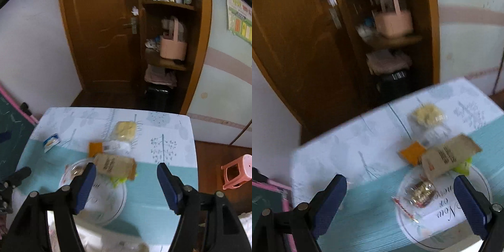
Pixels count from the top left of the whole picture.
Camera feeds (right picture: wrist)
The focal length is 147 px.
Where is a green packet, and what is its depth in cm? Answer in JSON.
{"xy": [463, 166], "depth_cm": 27.3}
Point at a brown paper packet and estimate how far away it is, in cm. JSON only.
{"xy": [448, 157], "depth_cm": 28.0}
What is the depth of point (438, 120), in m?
0.328
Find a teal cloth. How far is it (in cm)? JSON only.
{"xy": [361, 225], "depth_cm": 25.0}
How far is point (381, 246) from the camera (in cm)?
22.2
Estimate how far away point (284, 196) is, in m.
0.425
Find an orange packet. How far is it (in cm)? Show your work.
Location: (412, 152)
Endpoints: (406, 161), (420, 143)
Size in pixels = sqrt((420 - 406)**2 + (161 - 143)**2) = 23 px
Physical size ~ 4.7 cm
Depth = focal length * physical size / size in pixels = 147 * 4.7 / 23 = 30.0 cm
